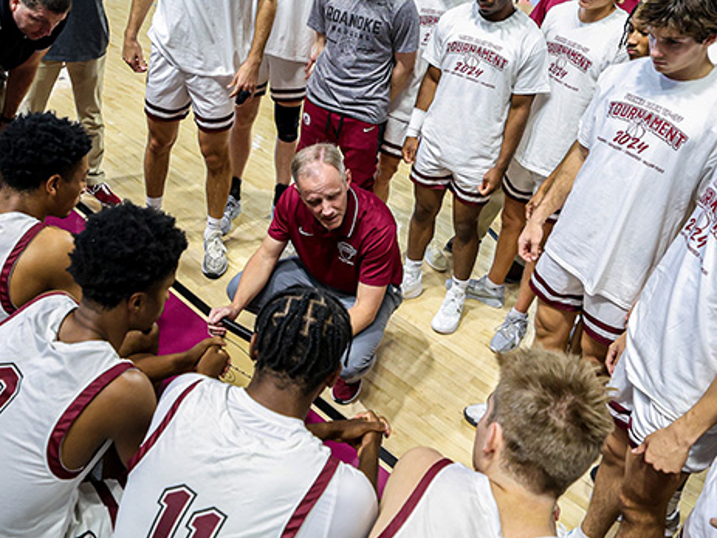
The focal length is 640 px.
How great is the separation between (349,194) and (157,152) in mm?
1588

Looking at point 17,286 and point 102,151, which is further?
point 102,151

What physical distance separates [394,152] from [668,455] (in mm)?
2490

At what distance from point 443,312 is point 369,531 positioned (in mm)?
2120

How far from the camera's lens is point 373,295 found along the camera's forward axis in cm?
270

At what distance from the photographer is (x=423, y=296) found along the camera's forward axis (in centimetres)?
380

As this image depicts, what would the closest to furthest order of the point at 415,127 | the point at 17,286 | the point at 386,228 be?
the point at 17,286 < the point at 386,228 < the point at 415,127

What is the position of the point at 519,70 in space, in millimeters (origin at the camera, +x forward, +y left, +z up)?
(3039, -803, 985)

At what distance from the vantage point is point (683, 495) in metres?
2.76

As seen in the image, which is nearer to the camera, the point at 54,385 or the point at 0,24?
the point at 54,385

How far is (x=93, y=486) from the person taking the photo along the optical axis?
6.39ft

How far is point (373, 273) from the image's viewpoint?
2683mm

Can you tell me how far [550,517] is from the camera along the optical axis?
50.0 inches

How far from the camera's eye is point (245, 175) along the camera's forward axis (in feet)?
15.7

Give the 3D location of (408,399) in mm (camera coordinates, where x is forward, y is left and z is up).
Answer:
(3032, -244, -600)

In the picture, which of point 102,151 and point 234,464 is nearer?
point 234,464

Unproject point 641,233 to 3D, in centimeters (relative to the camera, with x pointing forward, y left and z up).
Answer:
(223, -104, 13)

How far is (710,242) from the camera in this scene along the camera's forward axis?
177 centimetres

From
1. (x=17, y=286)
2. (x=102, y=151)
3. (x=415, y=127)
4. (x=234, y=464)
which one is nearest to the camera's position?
(x=234, y=464)

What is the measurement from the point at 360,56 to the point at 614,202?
1.66 metres

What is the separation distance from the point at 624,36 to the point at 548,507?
250 cm

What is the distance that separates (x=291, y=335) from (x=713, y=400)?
1.19m

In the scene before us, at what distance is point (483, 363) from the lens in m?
3.31
